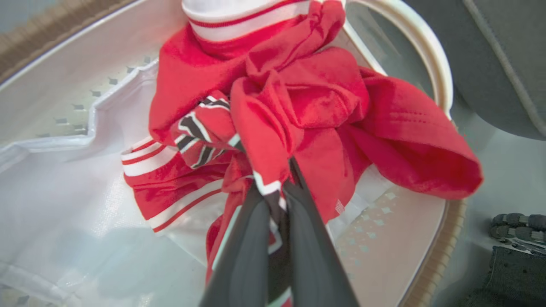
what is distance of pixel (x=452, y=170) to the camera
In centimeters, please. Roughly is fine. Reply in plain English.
Close to 13cm.
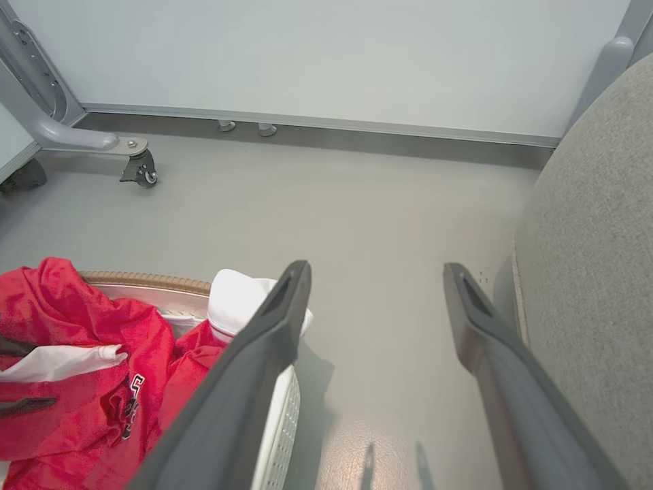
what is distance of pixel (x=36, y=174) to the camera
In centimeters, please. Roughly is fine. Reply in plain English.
Close to 73cm.
